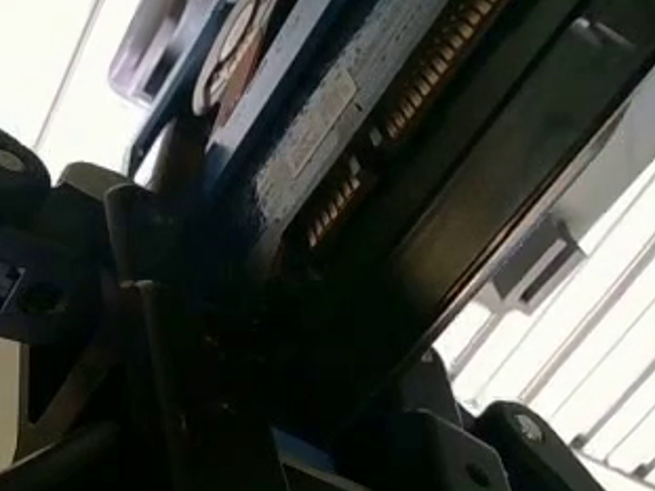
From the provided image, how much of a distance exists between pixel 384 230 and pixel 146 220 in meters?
0.03

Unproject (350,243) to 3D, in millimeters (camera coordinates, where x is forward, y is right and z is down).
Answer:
(104, 3, 0)

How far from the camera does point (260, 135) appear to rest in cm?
13.0

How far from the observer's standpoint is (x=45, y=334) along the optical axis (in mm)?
101

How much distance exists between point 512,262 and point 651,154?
6.9 centimetres

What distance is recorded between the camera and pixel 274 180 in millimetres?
118

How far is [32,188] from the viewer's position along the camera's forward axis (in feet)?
0.33

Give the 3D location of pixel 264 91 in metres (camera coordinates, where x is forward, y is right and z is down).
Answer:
(0.130, -0.010, -0.024)

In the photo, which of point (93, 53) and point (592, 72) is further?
point (93, 53)

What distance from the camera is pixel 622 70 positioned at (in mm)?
91

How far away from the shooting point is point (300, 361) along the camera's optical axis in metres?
0.11

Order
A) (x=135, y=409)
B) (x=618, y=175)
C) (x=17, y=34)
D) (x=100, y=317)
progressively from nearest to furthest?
(x=135, y=409)
(x=100, y=317)
(x=17, y=34)
(x=618, y=175)

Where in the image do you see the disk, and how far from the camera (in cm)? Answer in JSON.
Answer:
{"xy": [369, 97], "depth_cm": 10.4}

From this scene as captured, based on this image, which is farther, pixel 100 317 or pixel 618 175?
pixel 618 175

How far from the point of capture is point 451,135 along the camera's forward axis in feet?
0.32

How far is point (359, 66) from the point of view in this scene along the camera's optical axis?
110mm

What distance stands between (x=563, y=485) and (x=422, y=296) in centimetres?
3.1

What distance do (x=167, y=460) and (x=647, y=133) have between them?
1.044 ft
